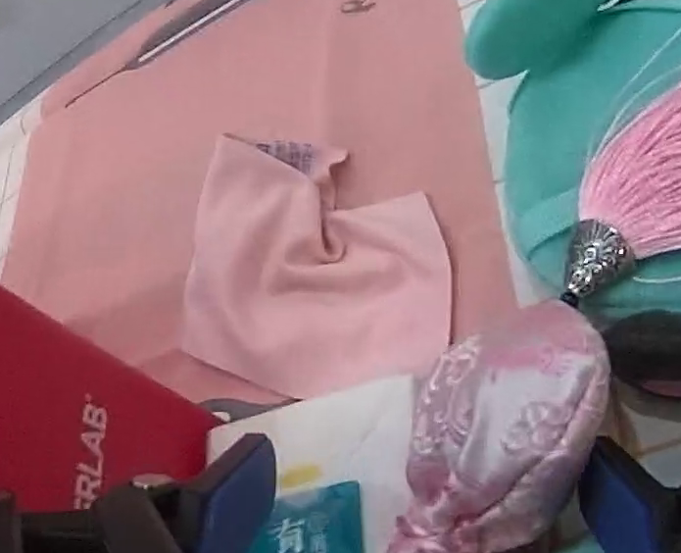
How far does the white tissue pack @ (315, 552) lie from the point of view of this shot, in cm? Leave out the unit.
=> 17.5
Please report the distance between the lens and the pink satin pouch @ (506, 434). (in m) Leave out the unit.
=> 0.132
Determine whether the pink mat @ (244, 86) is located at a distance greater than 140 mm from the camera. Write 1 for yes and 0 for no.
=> 1
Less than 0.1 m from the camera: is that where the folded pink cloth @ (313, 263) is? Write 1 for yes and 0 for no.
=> 0
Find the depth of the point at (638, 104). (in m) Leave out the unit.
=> 0.173
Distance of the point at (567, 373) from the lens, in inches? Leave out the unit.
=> 5.2
